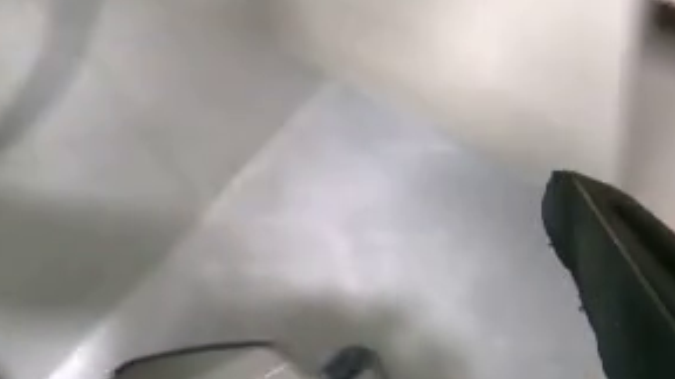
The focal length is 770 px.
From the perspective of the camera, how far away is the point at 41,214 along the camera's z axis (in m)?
1.02

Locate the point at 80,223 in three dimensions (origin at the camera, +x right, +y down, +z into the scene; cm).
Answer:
(-38.4, 5.1, 109.1)

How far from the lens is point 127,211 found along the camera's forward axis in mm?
1152

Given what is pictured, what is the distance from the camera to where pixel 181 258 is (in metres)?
1.23

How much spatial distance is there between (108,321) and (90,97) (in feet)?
1.42

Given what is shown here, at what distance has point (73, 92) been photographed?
3.138 feet

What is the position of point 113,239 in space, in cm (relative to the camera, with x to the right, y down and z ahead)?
(-35.4, 8.0, 116.2)

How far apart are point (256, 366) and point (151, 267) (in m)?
0.47

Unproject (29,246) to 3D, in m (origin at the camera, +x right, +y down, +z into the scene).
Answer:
(-0.443, 0.083, 1.036)

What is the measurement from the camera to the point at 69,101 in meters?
0.96

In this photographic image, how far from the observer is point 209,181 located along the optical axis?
3.996ft

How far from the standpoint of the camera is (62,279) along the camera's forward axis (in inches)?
44.27

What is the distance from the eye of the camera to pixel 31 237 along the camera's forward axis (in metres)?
1.03

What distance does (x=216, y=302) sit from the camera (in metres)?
1.15
